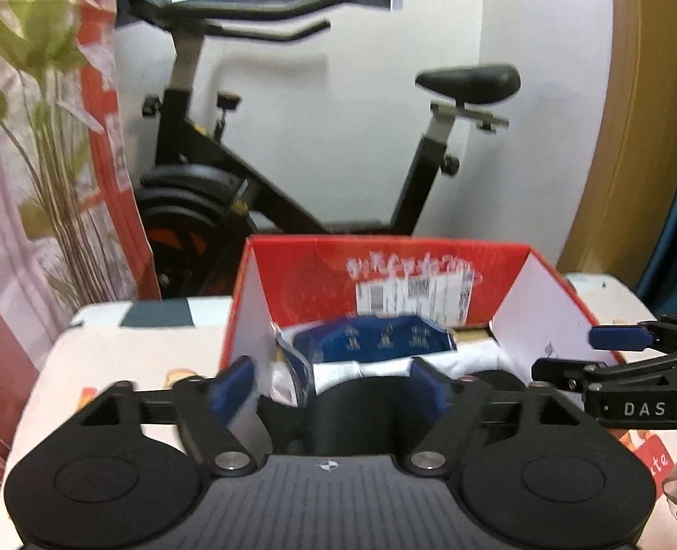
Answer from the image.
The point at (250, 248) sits twenty-nine centimetres from the camera.
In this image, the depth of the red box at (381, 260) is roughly thirty-two centimetres.
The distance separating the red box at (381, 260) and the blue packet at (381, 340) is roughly nine centimetres.
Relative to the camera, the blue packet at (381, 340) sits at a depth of twenty-five centimetres.
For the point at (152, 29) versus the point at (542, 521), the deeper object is the point at (152, 29).
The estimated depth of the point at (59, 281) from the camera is thirty-three centimetres.
